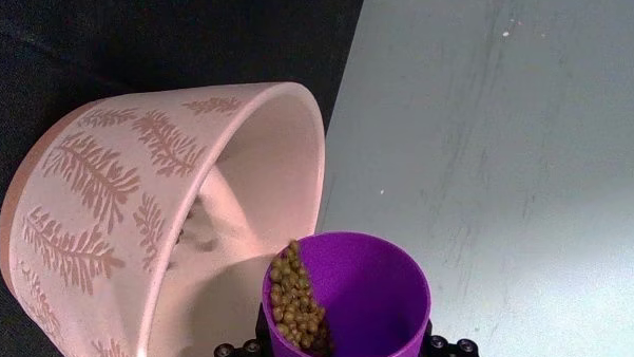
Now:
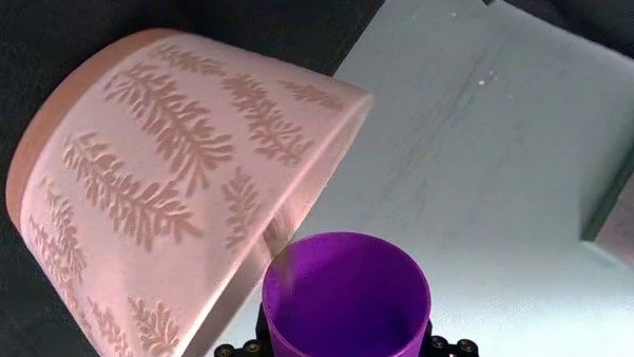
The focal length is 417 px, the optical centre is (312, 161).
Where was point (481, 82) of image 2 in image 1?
[505, 34]
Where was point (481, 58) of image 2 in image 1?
[496, 10]
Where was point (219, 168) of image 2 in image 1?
[129, 199]
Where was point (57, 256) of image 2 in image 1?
[45, 324]
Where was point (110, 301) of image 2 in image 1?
[82, 351]
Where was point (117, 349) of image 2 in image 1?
out of view
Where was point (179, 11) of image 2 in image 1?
[110, 78]
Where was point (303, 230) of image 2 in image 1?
hidden
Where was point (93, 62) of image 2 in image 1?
[35, 148]
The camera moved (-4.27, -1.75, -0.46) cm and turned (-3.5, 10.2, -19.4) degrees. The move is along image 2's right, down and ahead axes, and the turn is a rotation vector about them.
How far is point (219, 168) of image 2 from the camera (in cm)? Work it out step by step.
Same point in image 1: (129, 199)
Lens distortion: small
With the camera's turn undone = (129, 199) rotated by (3.5, -10.2, 19.4) degrees = (35, 94)
Disparity in x = 35 - 219 = -184 px
Pixels from centre = 35 - 312 = -277 px
Depth = (focal length * move right - pixels from centre * move ahead) / disparity = (417 * (-4.27) - (-277) * (-0.46)) / (-184) = (-1780.59 - 127.42) / (-184) = -1908.01 / (-184) = 10.4 cm
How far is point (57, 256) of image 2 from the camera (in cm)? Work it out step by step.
Same point in image 1: (45, 324)
Lens distortion: small
With the camera's turn undone = (45, 324) rotated by (3.5, -10.2, 19.4) degrees = (-111, 195)
Disparity in x = -111 - 57 = -168 px
Pixels from centre = -111 - 312 = -423 px
Depth = (focal length * move right - pixels from centre * move ahead) / disparity = (417 * (-4.27) - (-423) * (-0.46)) / (-168) = (-1780.59 - 194.58) / (-168) = -1975.17 / (-168) = 11.8 cm
